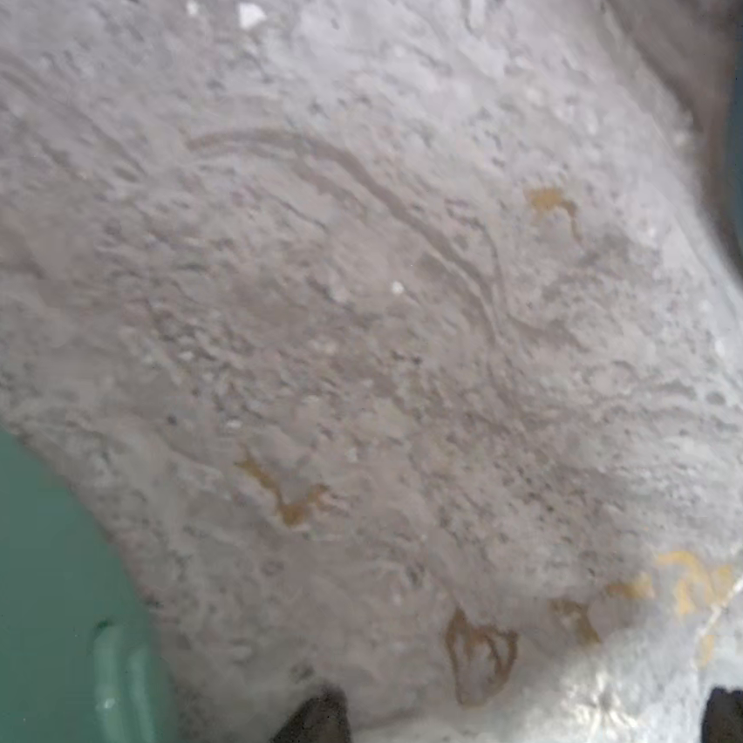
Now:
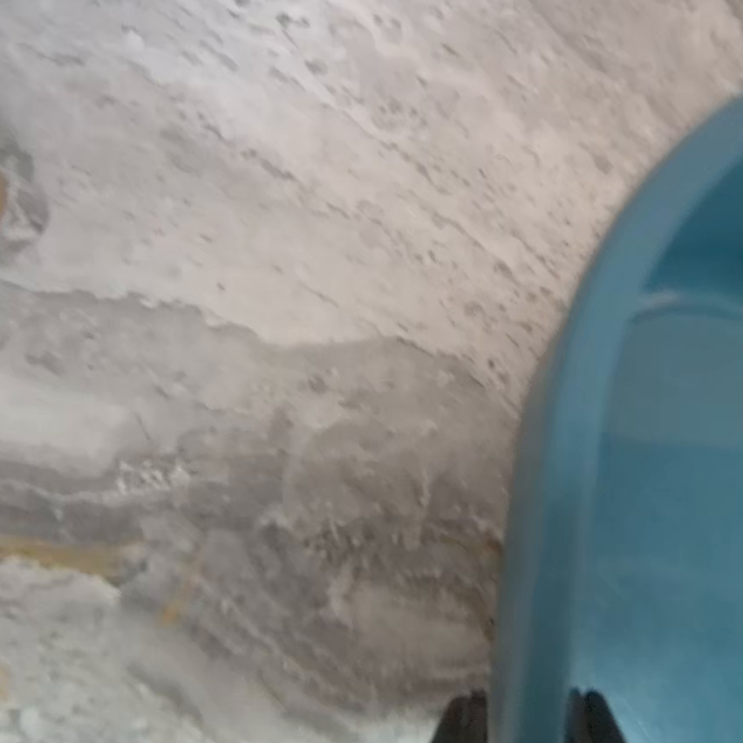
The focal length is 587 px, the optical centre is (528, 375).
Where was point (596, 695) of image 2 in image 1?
on the gripper
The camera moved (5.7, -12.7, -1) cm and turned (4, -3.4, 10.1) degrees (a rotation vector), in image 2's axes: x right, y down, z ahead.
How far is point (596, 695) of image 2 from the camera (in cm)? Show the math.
Match in image 1: it moves with the camera, so can't triangulate
Estimated depth ≈ 8.9 cm
